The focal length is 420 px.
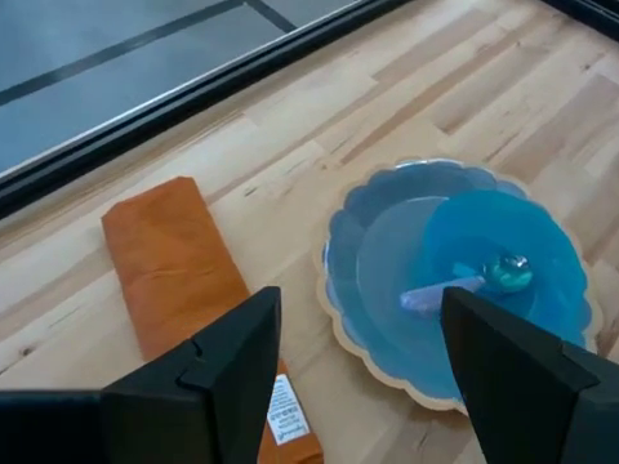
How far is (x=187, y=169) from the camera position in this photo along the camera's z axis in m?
0.380

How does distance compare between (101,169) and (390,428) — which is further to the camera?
(101,169)

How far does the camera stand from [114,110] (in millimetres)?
1760

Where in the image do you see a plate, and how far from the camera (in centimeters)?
[348, 337], 29.4 centimeters

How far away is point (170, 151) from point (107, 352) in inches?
7.28

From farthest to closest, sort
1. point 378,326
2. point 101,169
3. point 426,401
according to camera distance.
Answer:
point 101,169 → point 378,326 → point 426,401

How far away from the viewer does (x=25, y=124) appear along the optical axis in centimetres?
169.5

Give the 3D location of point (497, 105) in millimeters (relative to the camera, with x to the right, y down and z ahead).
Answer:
(210, -142, 456)

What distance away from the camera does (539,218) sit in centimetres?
32.8

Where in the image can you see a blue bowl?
(482, 290)

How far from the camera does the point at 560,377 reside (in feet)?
0.196

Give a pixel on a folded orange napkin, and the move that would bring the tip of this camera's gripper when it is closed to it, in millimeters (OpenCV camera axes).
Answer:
(168, 263), offset (-117, 3, 196)

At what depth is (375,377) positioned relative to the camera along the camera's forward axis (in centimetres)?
28.3

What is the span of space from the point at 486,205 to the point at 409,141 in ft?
0.373

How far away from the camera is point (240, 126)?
41.2cm

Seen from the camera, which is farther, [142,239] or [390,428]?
[142,239]

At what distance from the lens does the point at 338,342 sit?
306 millimetres

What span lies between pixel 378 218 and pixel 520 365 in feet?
0.945

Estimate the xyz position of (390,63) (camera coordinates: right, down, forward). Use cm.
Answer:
(9.4, -19.5, 48.1)

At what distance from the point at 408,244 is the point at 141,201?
216mm
